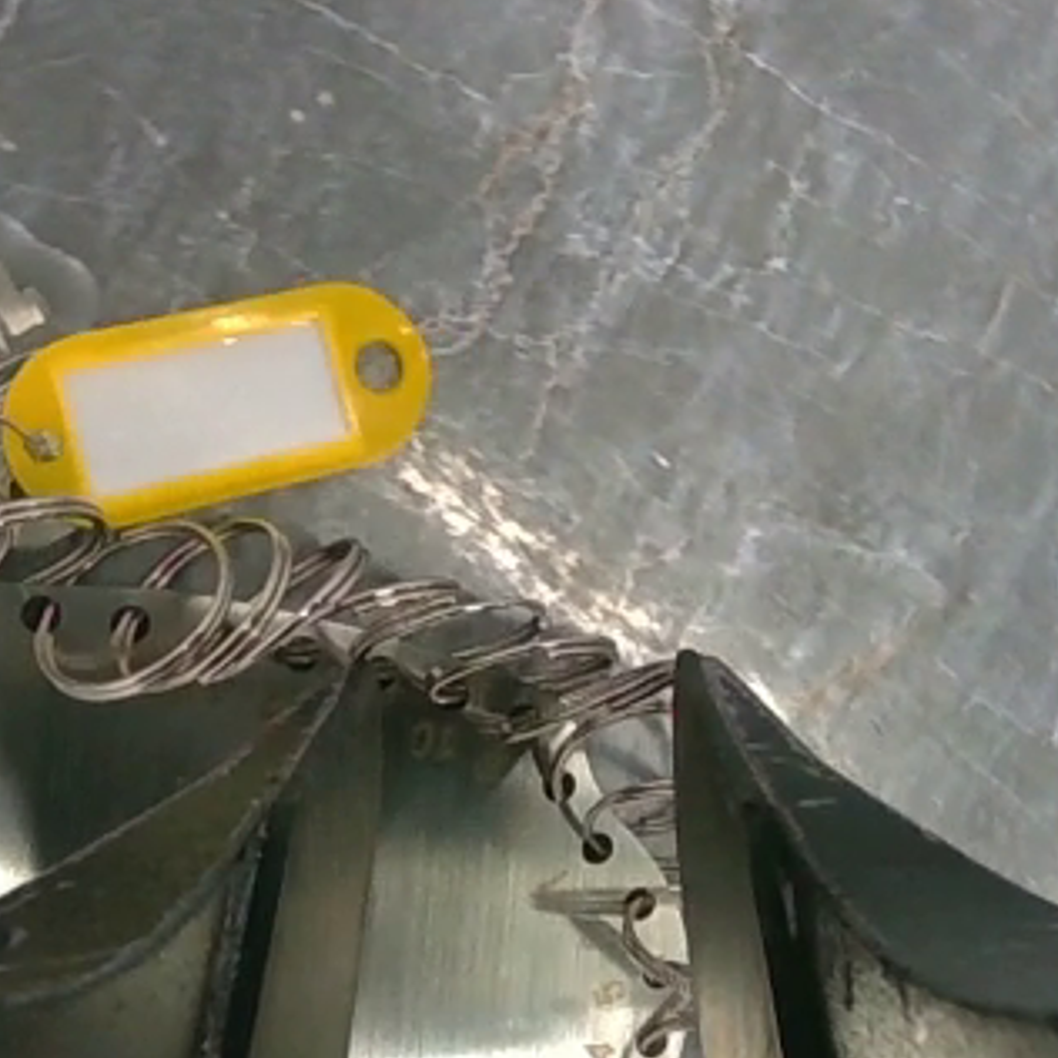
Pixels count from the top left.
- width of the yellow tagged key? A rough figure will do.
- approx. 2 centimeters
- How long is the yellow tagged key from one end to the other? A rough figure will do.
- approx. 5 centimeters
